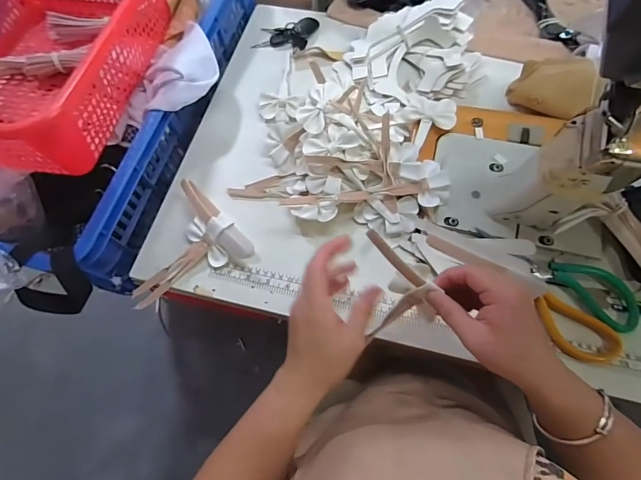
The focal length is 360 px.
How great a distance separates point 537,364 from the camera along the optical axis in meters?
0.301

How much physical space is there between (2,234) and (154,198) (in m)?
0.192

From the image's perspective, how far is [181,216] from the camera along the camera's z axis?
48.1 centimetres

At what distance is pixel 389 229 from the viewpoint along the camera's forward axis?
1.492 ft

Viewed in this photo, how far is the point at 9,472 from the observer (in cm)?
99.3

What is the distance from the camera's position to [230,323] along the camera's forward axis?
1.147 metres

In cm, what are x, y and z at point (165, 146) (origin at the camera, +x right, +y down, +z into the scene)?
(-23.2, -13.9, 53.4)

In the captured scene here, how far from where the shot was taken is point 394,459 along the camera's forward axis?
0.274 m

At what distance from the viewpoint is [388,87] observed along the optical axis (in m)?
0.546

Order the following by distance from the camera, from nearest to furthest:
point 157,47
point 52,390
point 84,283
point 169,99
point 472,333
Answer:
point 472,333
point 84,283
point 169,99
point 157,47
point 52,390

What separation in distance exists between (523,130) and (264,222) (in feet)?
1.219

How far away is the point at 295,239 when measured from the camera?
0.461 m

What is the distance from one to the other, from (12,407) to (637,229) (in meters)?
1.522

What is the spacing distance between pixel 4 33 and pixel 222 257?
53.9cm

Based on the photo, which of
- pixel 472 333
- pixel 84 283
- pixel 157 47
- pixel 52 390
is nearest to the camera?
pixel 472 333

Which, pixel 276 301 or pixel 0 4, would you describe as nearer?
pixel 276 301

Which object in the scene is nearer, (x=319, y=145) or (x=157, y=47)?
(x=319, y=145)

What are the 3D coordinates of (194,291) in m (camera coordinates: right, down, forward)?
(-0.156, 0.064, 0.444)

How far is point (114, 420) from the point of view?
3.437 feet

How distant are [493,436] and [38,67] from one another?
0.717 metres

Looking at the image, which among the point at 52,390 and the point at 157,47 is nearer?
the point at 157,47

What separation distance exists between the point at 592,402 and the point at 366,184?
12.68 inches

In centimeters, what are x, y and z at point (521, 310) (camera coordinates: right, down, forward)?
(16.8, 5.9, 29.9)
